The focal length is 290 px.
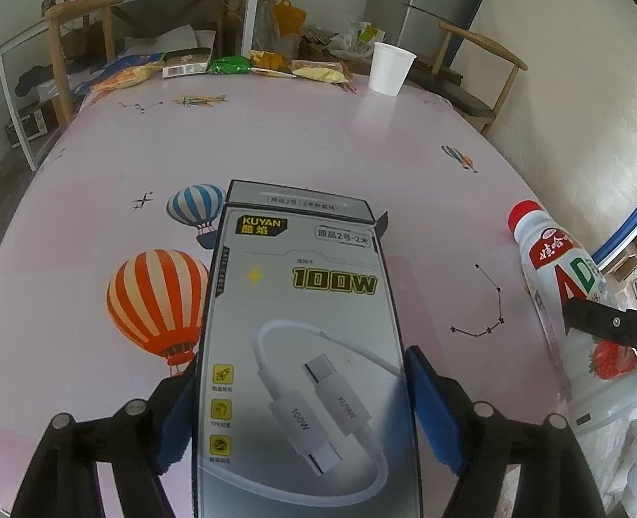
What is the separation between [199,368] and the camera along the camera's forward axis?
0.284 ft

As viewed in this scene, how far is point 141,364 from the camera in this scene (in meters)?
0.11

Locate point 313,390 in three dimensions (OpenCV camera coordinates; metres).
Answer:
(-0.001, 0.044, 0.090)

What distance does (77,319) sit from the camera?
112mm

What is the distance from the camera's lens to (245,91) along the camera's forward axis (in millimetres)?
322

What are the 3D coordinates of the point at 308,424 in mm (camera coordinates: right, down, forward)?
(-3, 53, 81)

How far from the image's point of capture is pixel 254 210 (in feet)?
0.44

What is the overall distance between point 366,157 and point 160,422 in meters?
0.26

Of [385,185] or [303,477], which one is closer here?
[303,477]

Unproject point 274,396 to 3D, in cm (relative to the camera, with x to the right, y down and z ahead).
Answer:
(-1.4, 4.5, 8.6)

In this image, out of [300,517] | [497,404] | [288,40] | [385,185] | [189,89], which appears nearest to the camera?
[300,517]

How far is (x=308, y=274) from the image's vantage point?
0.392 feet

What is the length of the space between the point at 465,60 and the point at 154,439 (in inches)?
81.68

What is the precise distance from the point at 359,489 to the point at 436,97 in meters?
0.65

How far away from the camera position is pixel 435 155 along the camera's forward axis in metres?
0.30

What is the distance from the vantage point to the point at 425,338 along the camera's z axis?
0.489ft

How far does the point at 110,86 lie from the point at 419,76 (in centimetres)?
106.1

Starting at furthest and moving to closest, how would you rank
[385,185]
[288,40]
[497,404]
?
1. [288,40]
2. [385,185]
3. [497,404]

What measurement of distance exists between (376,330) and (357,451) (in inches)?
1.92

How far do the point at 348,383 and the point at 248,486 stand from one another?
0.05 meters

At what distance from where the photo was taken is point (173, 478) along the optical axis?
82 mm

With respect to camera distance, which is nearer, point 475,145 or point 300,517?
point 300,517
